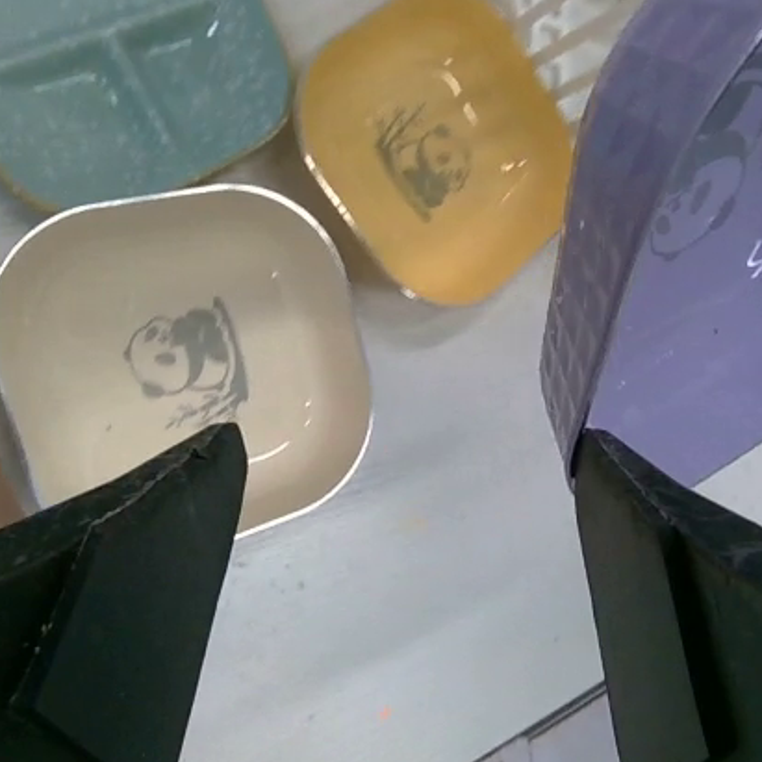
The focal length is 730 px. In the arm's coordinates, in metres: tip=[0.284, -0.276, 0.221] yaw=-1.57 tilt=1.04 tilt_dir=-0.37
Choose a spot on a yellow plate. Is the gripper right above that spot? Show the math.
Yellow plate: at (432, 132)
Spot straight below the gripper: (179, 421)
Gap right in the image: about 0.127 m
Gap up in the image: about 0.153 m
Image right, in the arm's axes = (cos(yaw), sin(yaw)) = (cos(-1.57), sin(-1.57)) = (0.001, -1.000)
Image up, in the arm's axes = (-sin(yaw), cos(yaw)) = (1.000, 0.001)
Move = gap right * image right + gap up * image up = 0.127 * (0.001, -1.000) + 0.153 * (1.000, 0.001) = (0.153, -0.127) m
Goal = tip + move = (0.284, -0.276) + (0.153, -0.127) = (0.437, -0.403) m
Length of the move = sqrt(0.153^2 + (-0.127)^2) = 0.199 m
Lined up (within 0.02 m)? 0.199 >= 0.02, so no
